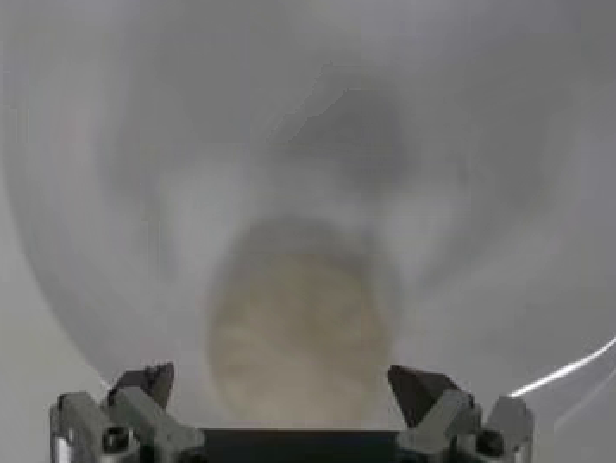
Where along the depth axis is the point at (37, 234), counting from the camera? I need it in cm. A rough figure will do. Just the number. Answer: 24
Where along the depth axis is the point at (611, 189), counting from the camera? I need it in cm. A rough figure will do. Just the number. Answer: 28
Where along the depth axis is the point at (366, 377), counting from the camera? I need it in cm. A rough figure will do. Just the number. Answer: 28
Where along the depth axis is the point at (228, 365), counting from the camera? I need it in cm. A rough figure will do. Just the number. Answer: 27
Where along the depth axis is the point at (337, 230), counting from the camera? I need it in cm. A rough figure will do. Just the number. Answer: 27
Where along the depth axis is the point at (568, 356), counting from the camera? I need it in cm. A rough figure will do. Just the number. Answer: 29
